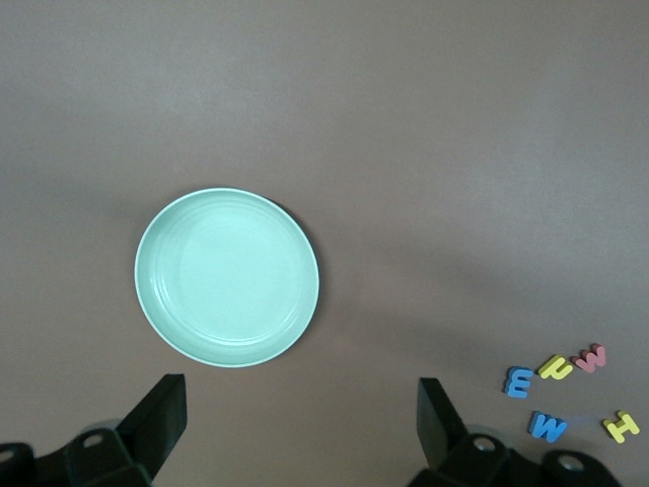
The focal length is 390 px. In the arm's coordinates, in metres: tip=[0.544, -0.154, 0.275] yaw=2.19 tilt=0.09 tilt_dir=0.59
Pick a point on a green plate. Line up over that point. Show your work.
Green plate: at (227, 276)
Where the gripper would land: (318, 266)
Gap right in the image ≈ -0.103 m
Gap up in the image ≈ -0.016 m
Image right, in the arm's axes = (cos(yaw), sin(yaw)) = (cos(2.19), sin(2.19)) = (-0.580, 0.814)
Image up, in the arm's axes = (-sin(yaw), cos(yaw)) = (-0.814, -0.580)
Move = gap right × image right + gap up × image up = -0.103 × (-0.580, 0.814) + (-0.016) × (-0.814, -0.580) = (0.073, -0.075) m
Target = tip + move = (0.544, -0.154) + (0.073, -0.075) = (0.617, -0.229) m
Length of the move = √(0.073² + (-0.075)²) = 0.105 m
Lined up before the move (within 0.02 m)? 0.105 ≥ 0.02, so no
